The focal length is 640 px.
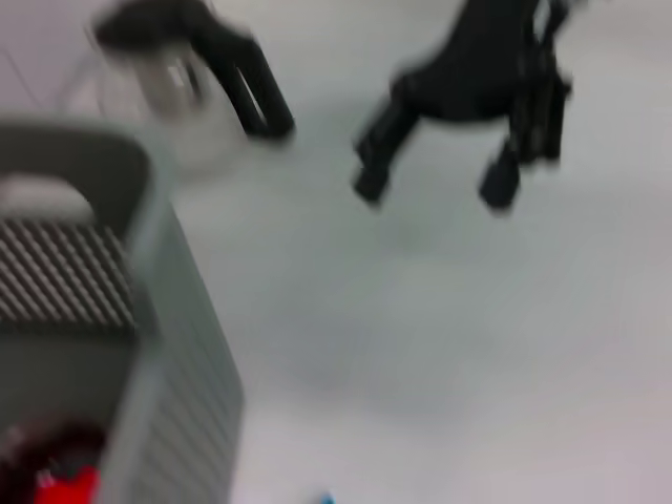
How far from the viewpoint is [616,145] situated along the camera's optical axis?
0.477 m

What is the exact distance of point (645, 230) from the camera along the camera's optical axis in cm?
42.8

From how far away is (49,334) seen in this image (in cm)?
41.4

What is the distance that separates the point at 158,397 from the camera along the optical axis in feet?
0.787

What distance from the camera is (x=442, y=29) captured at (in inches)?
23.20

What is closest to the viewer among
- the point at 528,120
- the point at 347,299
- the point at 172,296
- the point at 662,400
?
the point at 172,296

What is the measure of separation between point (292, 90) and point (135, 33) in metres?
0.164

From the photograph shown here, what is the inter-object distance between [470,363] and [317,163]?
20.4 centimetres

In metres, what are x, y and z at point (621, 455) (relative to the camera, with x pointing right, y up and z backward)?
(0.154, -0.105, -0.340)

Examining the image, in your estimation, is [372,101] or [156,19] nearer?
[156,19]

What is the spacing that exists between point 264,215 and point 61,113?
8.61 inches

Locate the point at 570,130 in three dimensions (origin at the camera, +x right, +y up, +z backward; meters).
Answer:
(0.184, 0.096, -0.492)

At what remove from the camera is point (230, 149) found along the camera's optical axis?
0.517 metres

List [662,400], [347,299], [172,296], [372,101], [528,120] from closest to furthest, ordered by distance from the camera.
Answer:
[172,296], [528,120], [662,400], [347,299], [372,101]

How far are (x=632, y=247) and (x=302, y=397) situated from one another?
235 mm

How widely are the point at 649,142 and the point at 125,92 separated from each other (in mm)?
442

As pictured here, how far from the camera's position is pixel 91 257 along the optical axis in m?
0.342

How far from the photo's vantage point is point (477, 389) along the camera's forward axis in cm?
37.2

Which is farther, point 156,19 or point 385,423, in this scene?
point 156,19

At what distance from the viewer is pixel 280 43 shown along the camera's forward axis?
1.988 feet

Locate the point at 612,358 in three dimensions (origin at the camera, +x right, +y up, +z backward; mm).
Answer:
(164, -59, -374)

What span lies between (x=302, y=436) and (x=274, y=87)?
0.805 feet

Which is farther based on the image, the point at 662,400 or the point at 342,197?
the point at 342,197
